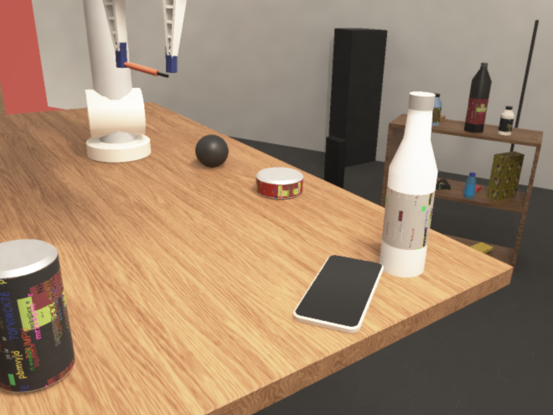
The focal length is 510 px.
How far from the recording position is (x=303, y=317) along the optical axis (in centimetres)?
56.2

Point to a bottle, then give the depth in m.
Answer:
(410, 193), 0.615 m

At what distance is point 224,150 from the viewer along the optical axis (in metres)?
1.036

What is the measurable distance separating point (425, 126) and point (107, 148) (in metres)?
0.693

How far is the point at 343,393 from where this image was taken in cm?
169.1

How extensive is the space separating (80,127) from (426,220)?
1016 mm

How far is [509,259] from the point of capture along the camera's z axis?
8.320 ft

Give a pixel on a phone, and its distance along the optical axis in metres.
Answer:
[339,294], 0.604 metres

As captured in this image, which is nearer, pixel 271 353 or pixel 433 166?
pixel 271 353

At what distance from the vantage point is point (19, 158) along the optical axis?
43.00 inches

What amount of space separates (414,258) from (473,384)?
130.7cm

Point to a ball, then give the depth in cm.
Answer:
(211, 151), 102.3 cm

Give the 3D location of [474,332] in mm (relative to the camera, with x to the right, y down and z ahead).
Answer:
(789, 498, 1999)

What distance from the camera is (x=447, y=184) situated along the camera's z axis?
2574mm

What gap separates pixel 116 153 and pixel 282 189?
0.384 metres

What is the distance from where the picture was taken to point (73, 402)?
17.99 inches

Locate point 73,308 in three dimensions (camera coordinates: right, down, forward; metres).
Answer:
(-0.226, 0.112, 0.591)

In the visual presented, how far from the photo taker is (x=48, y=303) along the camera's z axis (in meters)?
0.448

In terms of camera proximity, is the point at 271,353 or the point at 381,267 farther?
the point at 381,267

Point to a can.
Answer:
(279,183)
